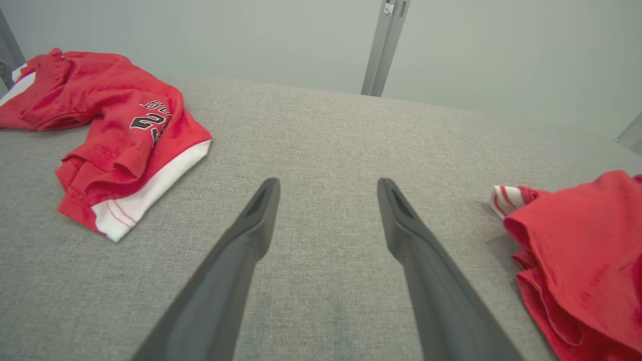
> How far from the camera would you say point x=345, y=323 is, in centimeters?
15.0cm from the camera.
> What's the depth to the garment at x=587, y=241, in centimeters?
The camera is 17.5cm from the garment at x=587, y=241.
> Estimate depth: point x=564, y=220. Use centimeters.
It's roughly 18.0cm from the lens.
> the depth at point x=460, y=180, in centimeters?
About 25.9cm from the camera.
